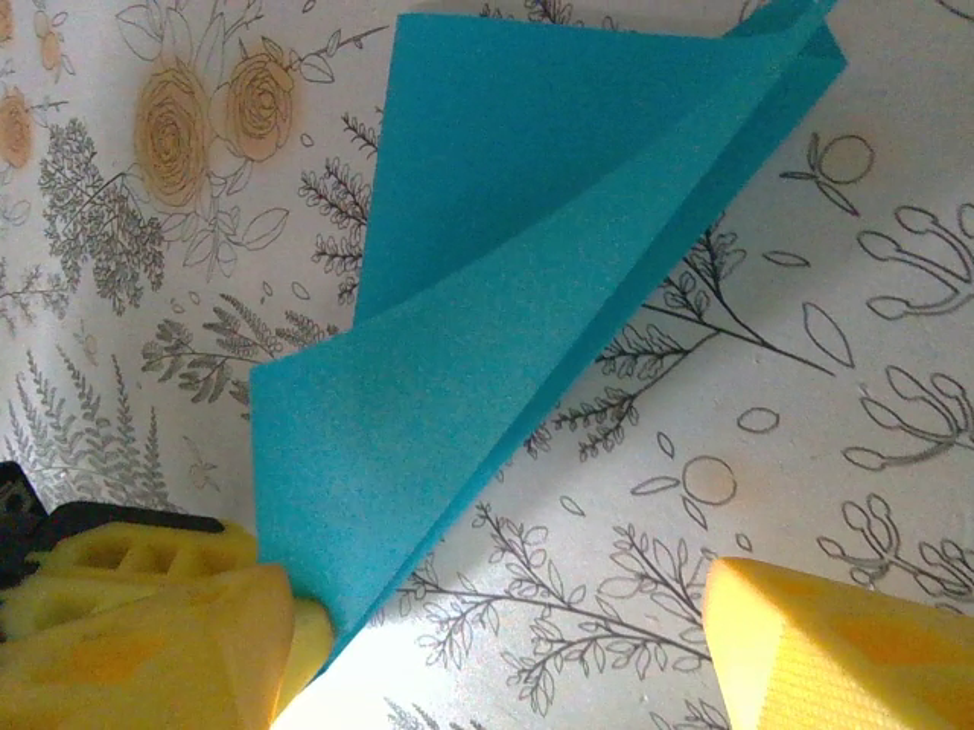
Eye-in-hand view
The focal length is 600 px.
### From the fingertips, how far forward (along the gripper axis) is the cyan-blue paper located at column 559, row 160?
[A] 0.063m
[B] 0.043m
[B] 0.043m

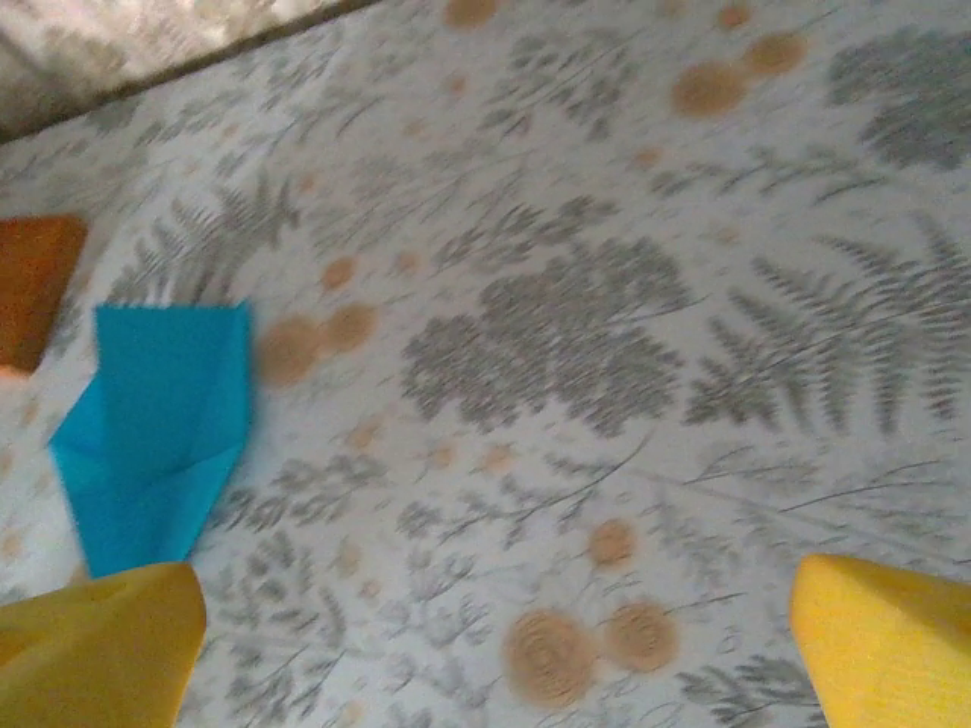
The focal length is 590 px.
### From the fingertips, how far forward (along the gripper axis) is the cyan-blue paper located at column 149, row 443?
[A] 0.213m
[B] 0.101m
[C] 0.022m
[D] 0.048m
[A] 0.213m

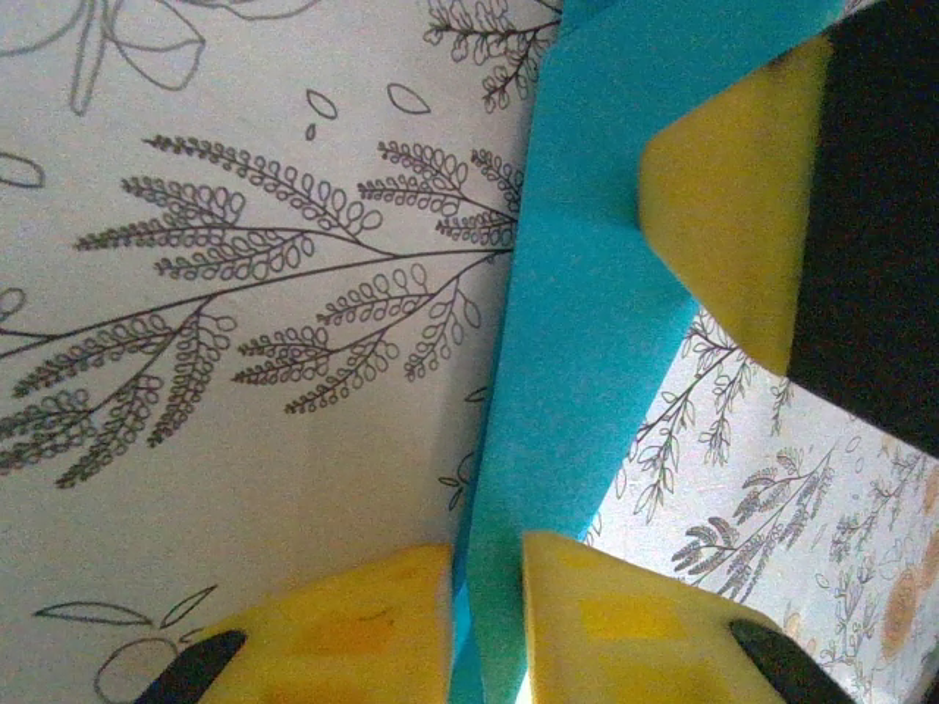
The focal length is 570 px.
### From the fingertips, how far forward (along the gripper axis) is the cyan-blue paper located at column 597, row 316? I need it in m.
0.026m.

